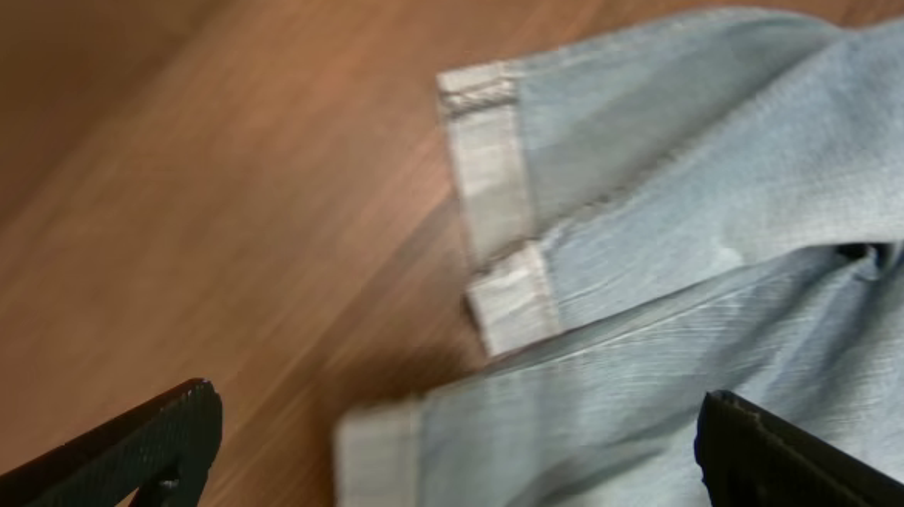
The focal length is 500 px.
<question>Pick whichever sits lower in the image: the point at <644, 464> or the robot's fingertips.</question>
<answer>the point at <644, 464></answer>
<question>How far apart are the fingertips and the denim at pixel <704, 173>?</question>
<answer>around 21 centimetres</answer>
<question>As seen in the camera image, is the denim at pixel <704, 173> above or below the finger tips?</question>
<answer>above</answer>
